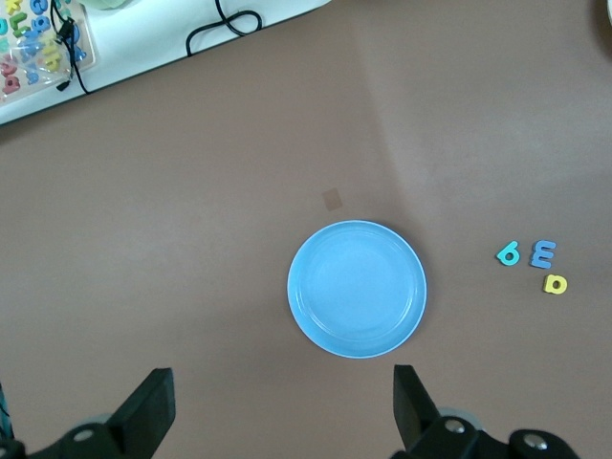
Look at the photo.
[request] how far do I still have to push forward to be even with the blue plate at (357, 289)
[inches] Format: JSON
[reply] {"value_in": 15}
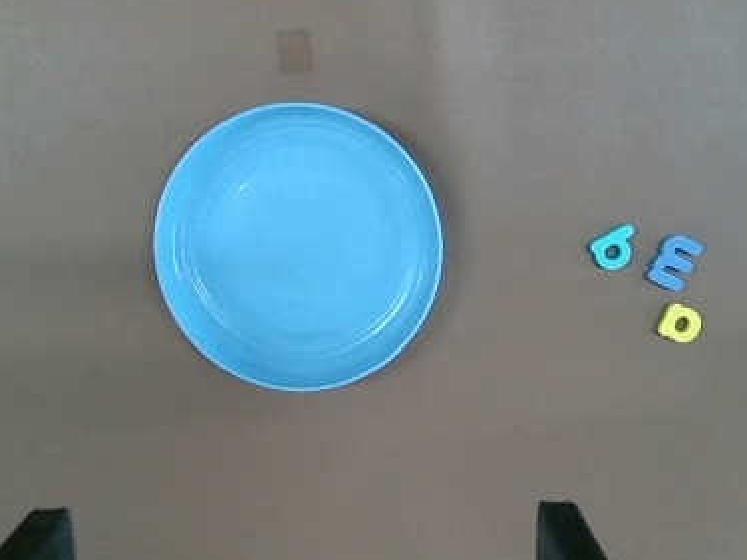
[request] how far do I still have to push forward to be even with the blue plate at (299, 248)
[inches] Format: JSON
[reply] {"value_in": 15}
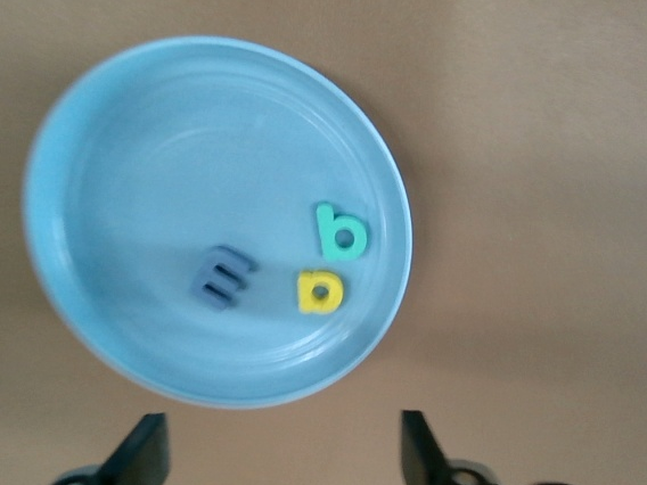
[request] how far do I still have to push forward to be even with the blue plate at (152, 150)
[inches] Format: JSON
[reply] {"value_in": 3}
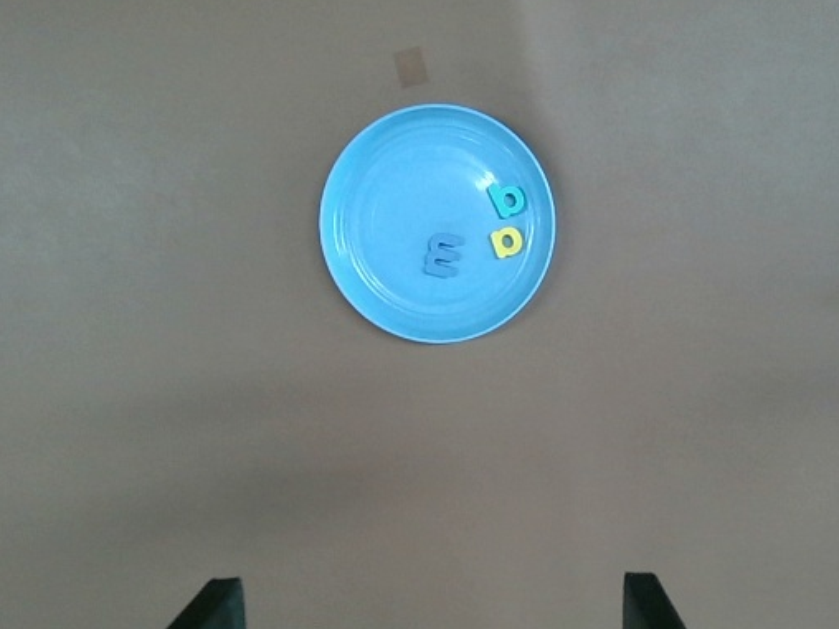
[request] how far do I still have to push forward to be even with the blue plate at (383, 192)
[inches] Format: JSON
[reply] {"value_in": 16}
